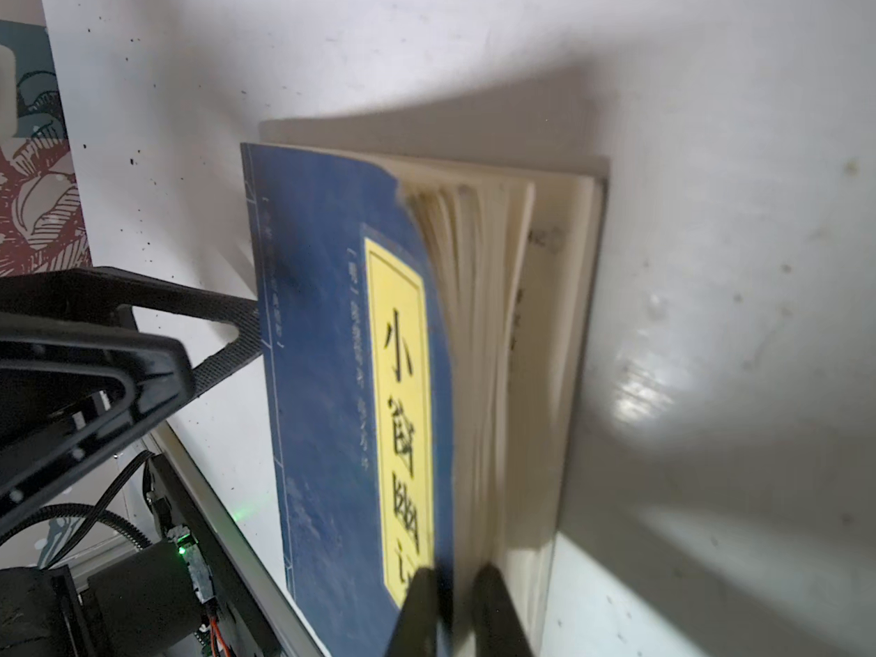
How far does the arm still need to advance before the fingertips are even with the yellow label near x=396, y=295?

1.7cm

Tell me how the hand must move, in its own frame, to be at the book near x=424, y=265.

Left by 0.4cm, up by 6.1cm and forward by 1.0cm

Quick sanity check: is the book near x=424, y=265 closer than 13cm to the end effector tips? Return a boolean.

True

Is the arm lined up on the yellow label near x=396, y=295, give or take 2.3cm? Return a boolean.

False

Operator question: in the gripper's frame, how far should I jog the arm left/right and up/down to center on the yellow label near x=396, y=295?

Left by 1.0cm and up by 5.3cm

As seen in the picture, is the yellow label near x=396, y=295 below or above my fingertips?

Above

